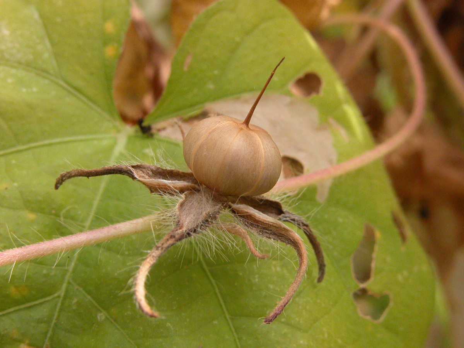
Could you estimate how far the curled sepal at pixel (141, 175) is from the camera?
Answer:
Estimated at 5.7 cm.
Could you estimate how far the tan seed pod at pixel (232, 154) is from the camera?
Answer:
Estimated at 5.3 cm.
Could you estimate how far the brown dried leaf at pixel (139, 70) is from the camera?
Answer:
Estimated at 8.9 cm.
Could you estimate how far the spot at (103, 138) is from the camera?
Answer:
Estimated at 6.8 cm.
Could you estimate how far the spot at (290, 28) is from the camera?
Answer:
Estimated at 7.5 cm.
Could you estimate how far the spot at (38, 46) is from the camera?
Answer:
Estimated at 6.8 cm.
